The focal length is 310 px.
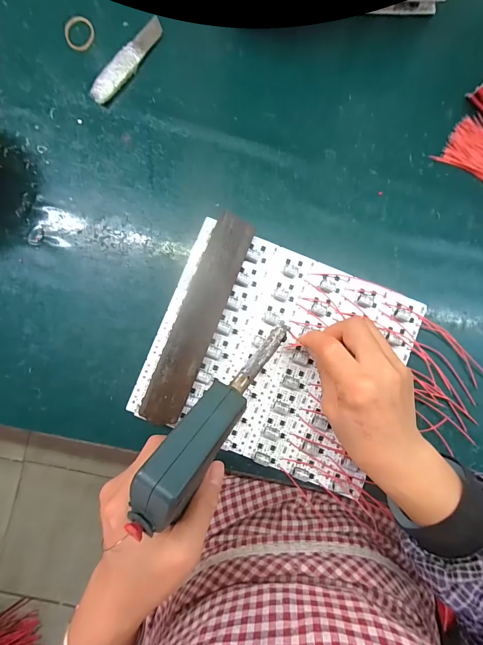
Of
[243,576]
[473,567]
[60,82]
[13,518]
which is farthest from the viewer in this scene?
[13,518]

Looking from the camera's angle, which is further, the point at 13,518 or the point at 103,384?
the point at 13,518

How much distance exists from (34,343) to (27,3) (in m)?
0.338

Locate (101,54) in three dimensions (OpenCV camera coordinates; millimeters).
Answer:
(-140, -268, 318)

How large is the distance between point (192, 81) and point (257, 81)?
0.216 feet

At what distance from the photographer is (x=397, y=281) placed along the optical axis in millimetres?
315

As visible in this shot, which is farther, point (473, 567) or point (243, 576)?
point (243, 576)

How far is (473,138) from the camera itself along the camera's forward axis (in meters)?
0.328

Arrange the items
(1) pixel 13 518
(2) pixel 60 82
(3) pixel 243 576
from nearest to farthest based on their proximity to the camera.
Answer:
(3) pixel 243 576 → (2) pixel 60 82 → (1) pixel 13 518

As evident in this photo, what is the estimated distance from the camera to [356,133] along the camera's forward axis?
1.065ft

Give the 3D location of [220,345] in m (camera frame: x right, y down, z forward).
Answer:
(-0.021, 0.022, 0.298)

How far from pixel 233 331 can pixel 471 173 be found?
30.5 cm

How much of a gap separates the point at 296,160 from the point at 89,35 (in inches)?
9.53

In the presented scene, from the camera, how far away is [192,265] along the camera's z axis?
1.002 feet

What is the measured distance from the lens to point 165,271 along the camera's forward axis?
0.303m

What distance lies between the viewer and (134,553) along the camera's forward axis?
0.634 feet

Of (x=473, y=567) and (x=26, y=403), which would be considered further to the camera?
(x=26, y=403)

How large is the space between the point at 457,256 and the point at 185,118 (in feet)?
1.026

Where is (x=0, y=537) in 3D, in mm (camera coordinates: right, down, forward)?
(-779, 697, 989)

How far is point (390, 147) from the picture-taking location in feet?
1.073

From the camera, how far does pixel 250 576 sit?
0.925ft

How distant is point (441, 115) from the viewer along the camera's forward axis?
0.331 metres

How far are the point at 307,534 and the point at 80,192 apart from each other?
41.4 cm
